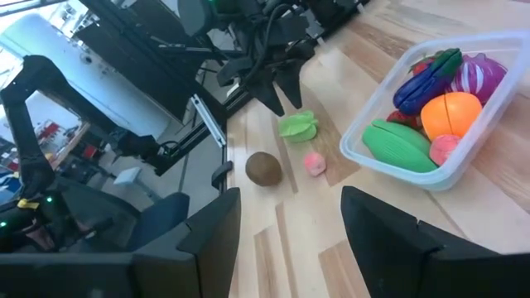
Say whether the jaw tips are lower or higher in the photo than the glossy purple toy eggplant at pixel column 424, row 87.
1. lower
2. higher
1

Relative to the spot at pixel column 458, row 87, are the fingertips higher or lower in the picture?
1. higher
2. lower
2

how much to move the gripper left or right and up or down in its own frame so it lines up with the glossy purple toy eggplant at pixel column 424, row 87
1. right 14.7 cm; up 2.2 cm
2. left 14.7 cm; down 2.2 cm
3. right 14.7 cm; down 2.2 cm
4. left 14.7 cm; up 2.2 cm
1

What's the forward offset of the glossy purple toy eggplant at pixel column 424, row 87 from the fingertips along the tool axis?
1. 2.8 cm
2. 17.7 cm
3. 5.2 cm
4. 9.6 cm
2

